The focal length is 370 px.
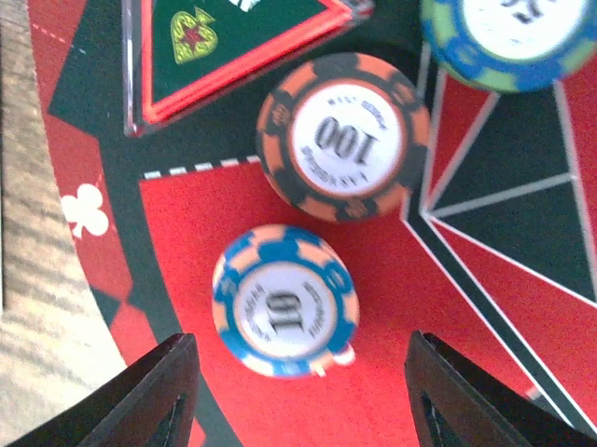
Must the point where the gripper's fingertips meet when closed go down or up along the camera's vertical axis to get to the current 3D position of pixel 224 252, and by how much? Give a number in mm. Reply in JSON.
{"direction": "up", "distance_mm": 26}

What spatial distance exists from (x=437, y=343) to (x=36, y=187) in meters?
0.12

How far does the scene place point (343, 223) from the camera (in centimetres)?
10.5

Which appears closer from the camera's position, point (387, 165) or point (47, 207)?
point (387, 165)

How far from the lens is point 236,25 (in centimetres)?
9.2

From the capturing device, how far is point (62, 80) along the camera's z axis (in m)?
0.10

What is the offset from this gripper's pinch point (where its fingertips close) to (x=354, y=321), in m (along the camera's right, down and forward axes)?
(0.014, -0.008, 0.004)

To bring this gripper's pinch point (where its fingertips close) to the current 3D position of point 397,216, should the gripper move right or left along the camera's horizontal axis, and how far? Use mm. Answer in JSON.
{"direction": "right", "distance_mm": 27}

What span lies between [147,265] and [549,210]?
11.8cm

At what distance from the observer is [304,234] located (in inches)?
3.97

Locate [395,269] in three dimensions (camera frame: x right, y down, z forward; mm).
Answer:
(29, 14, 107)

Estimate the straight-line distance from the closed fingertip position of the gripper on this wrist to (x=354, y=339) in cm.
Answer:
2.3

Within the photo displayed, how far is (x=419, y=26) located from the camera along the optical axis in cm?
9.3

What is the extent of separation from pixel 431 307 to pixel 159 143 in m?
0.09

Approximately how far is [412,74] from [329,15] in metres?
0.03

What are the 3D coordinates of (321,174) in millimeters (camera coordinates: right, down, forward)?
(6, -12, 89)

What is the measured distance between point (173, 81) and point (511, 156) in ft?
0.31

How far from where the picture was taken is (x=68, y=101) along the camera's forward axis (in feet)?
0.34

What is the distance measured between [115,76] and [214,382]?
0.10 metres

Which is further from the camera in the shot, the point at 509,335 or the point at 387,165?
the point at 509,335

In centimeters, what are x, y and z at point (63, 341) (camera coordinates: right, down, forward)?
(-7.7, 3.9, 11.9)

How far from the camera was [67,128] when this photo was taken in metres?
0.10

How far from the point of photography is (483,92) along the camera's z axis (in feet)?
0.32

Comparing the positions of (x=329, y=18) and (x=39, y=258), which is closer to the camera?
(x=329, y=18)

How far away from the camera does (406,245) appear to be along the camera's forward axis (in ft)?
0.34
